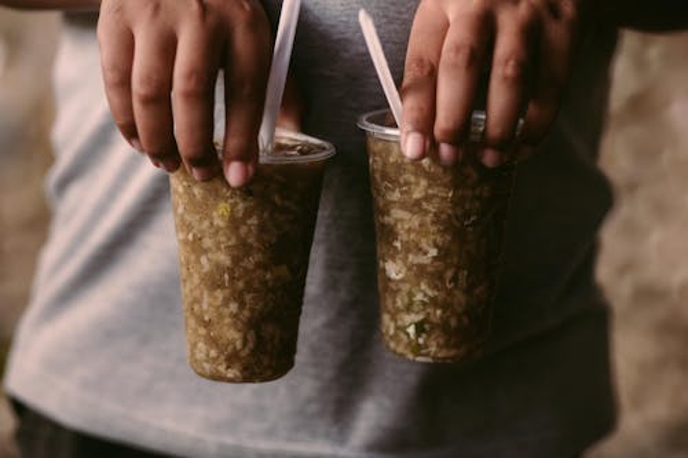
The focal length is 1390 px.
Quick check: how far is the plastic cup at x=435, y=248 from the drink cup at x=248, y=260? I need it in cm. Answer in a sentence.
Measured point to point, the plastic cup at x=435, y=248 and the drink cup at x=248, y=260 are 9.5 cm apart.

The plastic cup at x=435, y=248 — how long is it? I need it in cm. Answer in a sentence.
A ruler laid along the plastic cup at x=435, y=248 would read about 13.3 cm.

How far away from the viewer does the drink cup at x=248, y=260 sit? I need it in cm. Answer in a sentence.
Measured from the camera, the drink cup at x=248, y=260 is 70.7 cm away.

